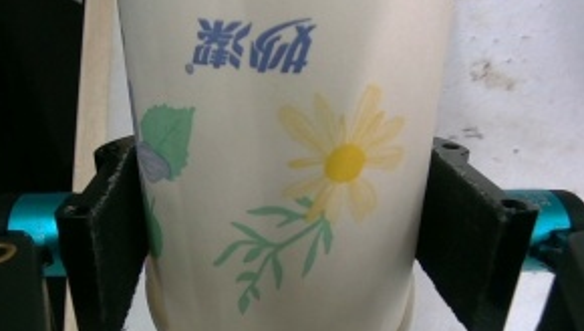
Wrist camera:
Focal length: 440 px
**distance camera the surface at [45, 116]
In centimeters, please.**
28.0 centimeters, roughly.

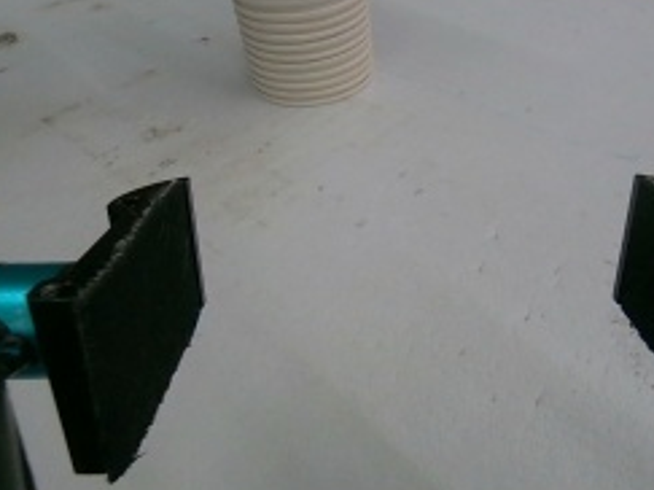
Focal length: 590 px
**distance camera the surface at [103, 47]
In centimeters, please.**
41.2 centimeters, roughly.

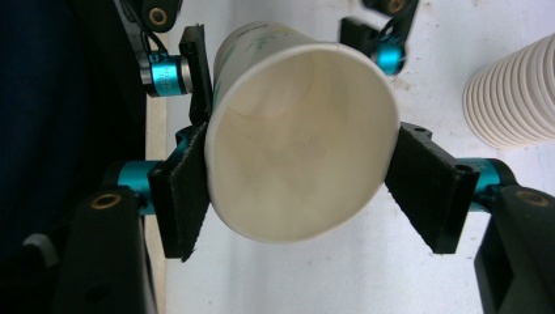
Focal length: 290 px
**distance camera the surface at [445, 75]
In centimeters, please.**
23.5 centimeters, roughly.

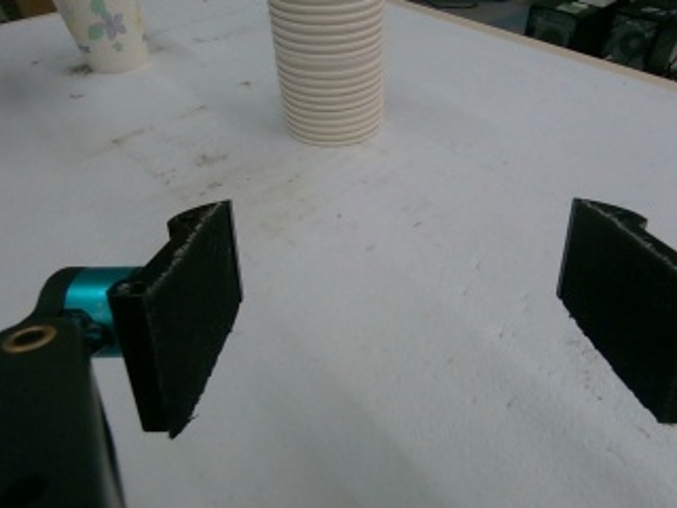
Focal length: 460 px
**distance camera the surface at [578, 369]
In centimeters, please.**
18.6 centimeters, roughly.

